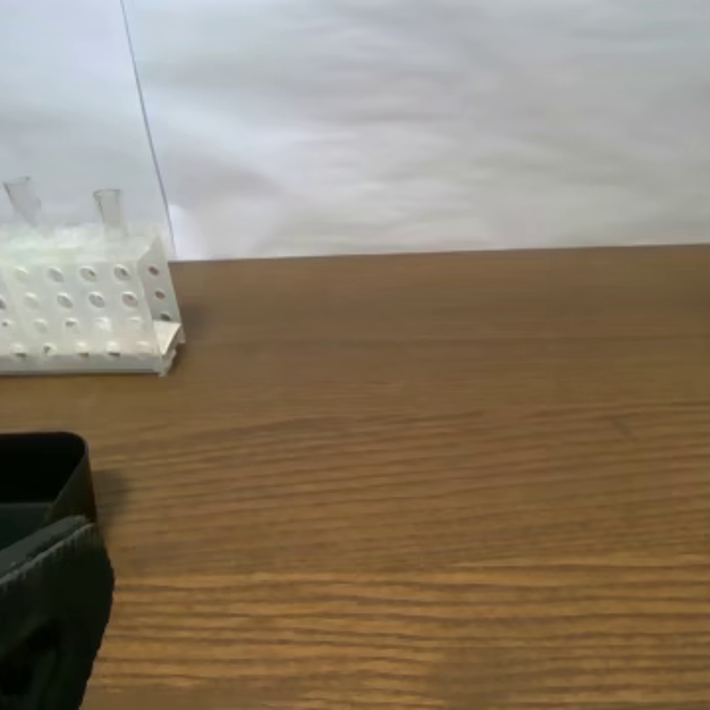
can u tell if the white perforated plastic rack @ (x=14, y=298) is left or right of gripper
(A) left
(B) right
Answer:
A
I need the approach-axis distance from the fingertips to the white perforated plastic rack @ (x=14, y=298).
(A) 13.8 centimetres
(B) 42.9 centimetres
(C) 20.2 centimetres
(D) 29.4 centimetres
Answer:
D
